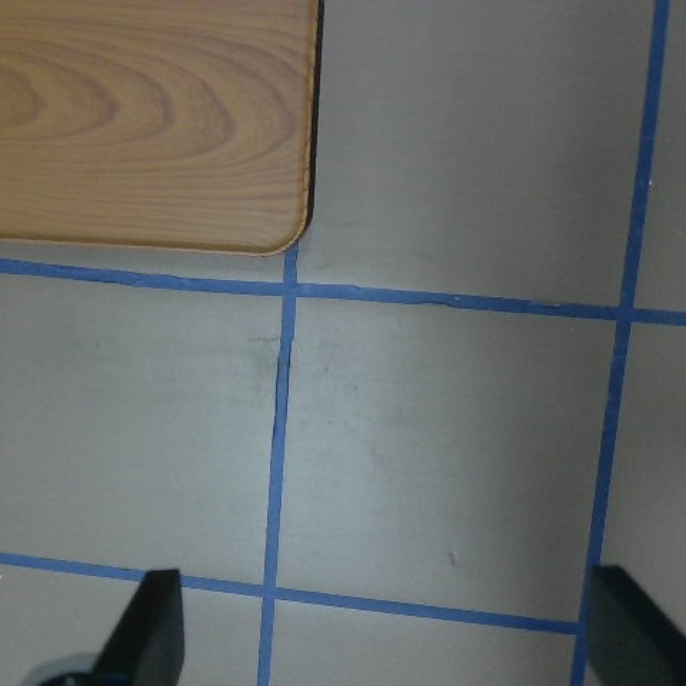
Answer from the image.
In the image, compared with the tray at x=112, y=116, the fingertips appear lower.
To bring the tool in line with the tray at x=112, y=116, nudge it left.
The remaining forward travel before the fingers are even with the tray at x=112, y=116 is 0.349 m.
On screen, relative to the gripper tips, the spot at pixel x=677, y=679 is lower.
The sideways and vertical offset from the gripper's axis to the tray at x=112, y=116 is 0.172 m to the left and 0.191 m up.
